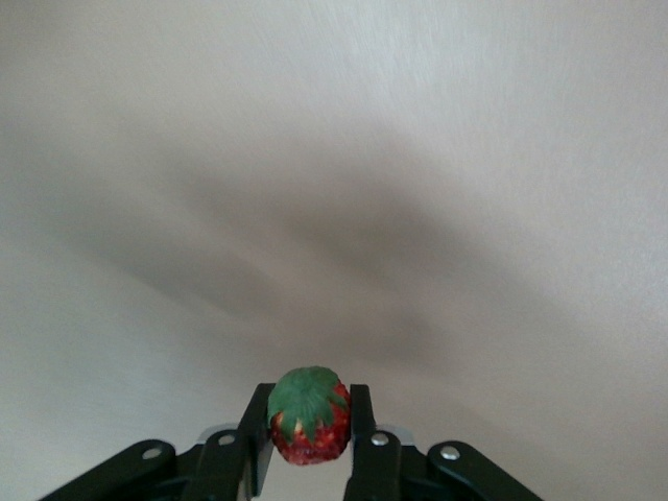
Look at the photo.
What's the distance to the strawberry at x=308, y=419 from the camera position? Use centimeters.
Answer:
Approximately 12.8 centimeters.
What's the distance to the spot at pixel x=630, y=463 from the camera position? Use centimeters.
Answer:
Approximately 22.3 centimeters.
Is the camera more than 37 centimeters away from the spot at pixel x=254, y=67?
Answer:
No.
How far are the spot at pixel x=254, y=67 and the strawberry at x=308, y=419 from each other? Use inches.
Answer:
Approximately 5.5 inches.
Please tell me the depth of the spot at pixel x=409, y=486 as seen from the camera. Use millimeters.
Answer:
Approximately 105 millimeters.
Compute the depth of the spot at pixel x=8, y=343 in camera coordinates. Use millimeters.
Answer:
Approximately 223 millimeters.
